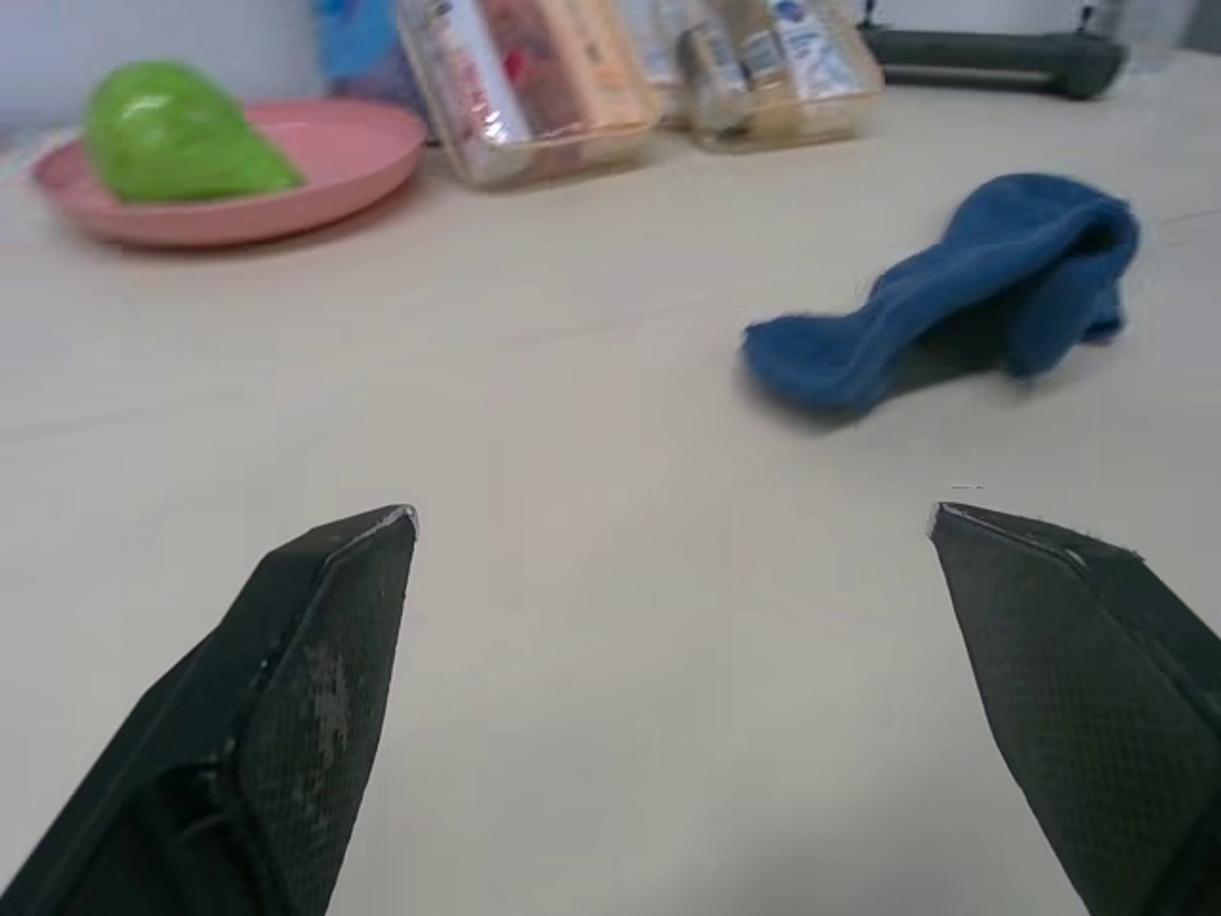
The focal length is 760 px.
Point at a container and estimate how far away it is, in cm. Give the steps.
Pixel: (537, 86)
Edges: (426, 93), (653, 93)
Apparent size = 653 - 426 = 227 px
Real size ≈ 13.1 cm
Distance from the camera = focal length * real size / apparent size = 760 * 13.1 / 227 = 43.9 cm
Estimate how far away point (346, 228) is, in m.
0.39
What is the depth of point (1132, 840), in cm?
6.3
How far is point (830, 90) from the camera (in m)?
0.48
